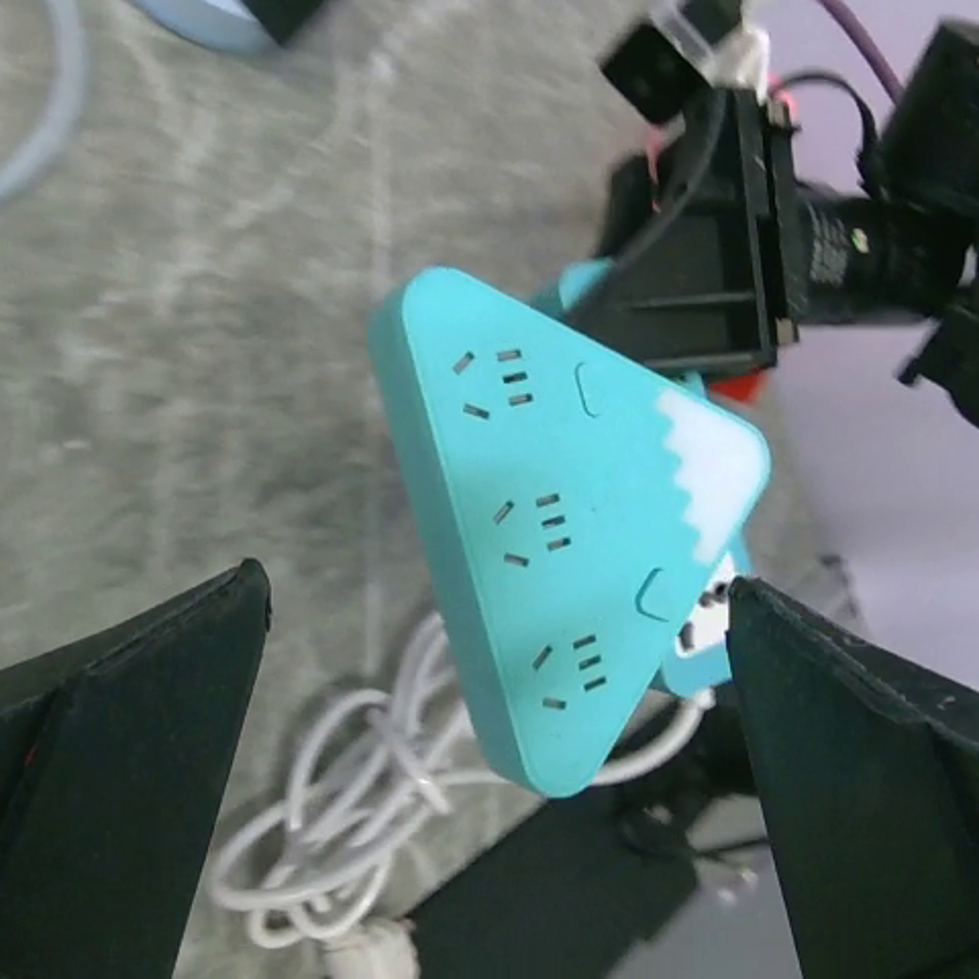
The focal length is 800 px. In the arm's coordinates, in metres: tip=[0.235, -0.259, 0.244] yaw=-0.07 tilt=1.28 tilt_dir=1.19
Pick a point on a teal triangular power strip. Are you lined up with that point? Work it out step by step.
Teal triangular power strip: pixel (582, 490)
Going straight down, the gripper lands at: (85, 643)
Gap right in the picture ≈ 0.069 m
Gap up in the picture ≈ 0.041 m
Picture right, in the arm's axes = (cos(yaw), sin(yaw)) = (cos(-0.07), sin(-0.07)) = (0.998, -0.070)
Picture up, in the arm's axes = (-sin(yaw), cos(yaw)) = (0.070, 0.998)
Move = gap right * picture right + gap up * picture up = 0.069 * (0.998, -0.070) + 0.041 * (0.070, 0.998) = (0.072, 0.036) m
New position = tip + move = (0.235, -0.259) + (0.072, 0.036) = (0.307, -0.223) m
Length of the move = sqrt(0.072^2 + 0.036^2) = 0.080 m
Lined up (within 0.02 m)? 0.080 >= 0.02, so no
